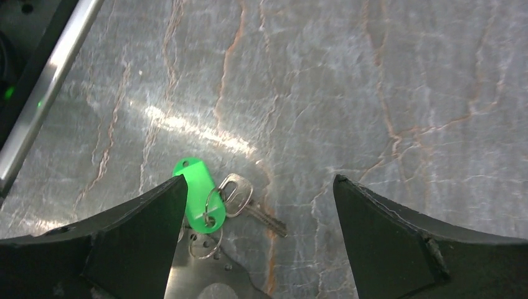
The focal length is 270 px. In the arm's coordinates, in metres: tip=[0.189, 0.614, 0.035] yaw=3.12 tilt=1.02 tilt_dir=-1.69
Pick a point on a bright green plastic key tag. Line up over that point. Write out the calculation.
Bright green plastic key tag: pixel (191, 167)
Where the gripper would land: (254, 180)
Error right in the image: about -0.039 m
Error up in the image: about 0.008 m
Image right, in the arm's axes = (cos(yaw), sin(yaw)) = (cos(3.12), sin(3.12)) = (-1.000, 0.022)
Image up, in the arm's axes = (-sin(yaw), cos(yaw)) = (-0.022, -1.000)
Move = error right * image right + error up * image up = -0.039 * (-1.000, 0.022) + 0.008 * (-0.022, -1.000) = (0.039, -0.009) m
Target = tip + move = (0.189, 0.614) + (0.039, -0.009) = (0.228, 0.605) m
Length of the move = sqrt(0.039^2 + (-0.009)^2) = 0.040 m
Lined up before moving (within 0.02 m)? 0.040 >= 0.02, so no
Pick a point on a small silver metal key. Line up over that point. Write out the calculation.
Small silver metal key: pixel (239, 202)
Where the gripper would land: (254, 180)
Error right in the image: about -0.009 m
Error up in the image: about -0.013 m
Image right, in the arm's axes = (cos(yaw), sin(yaw)) = (cos(3.12), sin(3.12)) = (-1.000, 0.022)
Image up, in the arm's axes = (-sin(yaw), cos(yaw)) = (-0.022, -1.000)
Move = error right * image right + error up * image up = -0.009 * (-1.000, 0.022) + (-0.013) * (-0.022, -1.000) = (0.009, 0.013) m
Target = tip + move = (0.189, 0.614) + (0.009, 0.013) = (0.198, 0.627) m
Length of the move = sqrt(0.009^2 + 0.013^2) = 0.016 m
Lined up before moving (within 0.02 m)? 0.016 < 0.02, so yes
